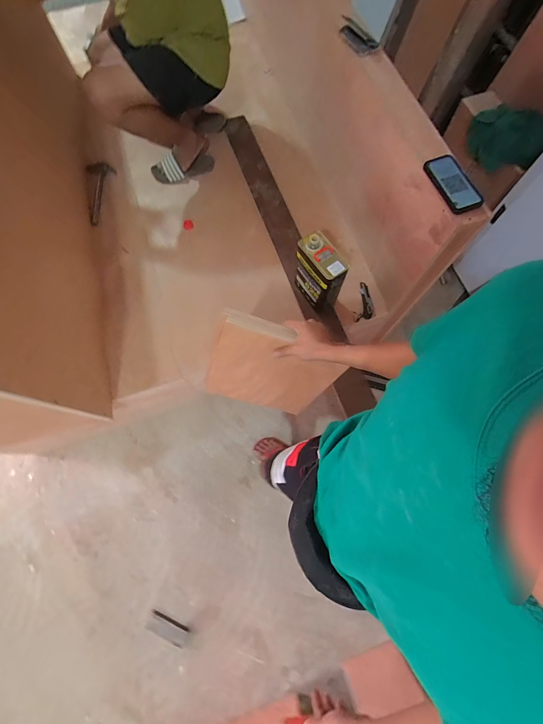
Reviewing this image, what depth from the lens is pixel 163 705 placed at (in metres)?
1.199

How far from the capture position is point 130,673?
48.11 inches

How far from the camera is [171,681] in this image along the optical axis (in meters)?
1.218

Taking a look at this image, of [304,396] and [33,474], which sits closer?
[304,396]

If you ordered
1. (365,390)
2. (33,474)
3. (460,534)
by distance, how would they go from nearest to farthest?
(460,534) < (365,390) < (33,474)

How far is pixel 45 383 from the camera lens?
37.87 inches

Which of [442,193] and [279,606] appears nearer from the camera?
[442,193]

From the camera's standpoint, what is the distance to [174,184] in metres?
1.350

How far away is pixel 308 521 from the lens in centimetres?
56.0

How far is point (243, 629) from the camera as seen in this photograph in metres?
1.281

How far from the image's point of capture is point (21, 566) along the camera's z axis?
1.338m

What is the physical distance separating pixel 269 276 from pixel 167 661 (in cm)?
154.5

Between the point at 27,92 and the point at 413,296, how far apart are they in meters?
1.686

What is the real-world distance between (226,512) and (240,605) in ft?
1.197

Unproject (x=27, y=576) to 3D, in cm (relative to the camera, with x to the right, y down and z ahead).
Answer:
(-101.1, 88.9, 131.3)

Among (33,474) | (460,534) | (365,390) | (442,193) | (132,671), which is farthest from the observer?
(33,474)

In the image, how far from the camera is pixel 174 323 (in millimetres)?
1206

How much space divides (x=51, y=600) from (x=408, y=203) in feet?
6.381

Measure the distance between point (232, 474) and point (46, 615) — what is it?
35.45 inches

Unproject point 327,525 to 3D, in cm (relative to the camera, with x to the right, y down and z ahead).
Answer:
(8.8, 25.6, 49.7)

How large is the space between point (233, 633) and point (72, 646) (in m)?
0.625

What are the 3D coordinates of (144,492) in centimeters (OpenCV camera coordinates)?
(-56.5, 57.9, 141.2)

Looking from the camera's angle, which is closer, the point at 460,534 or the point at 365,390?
the point at 460,534
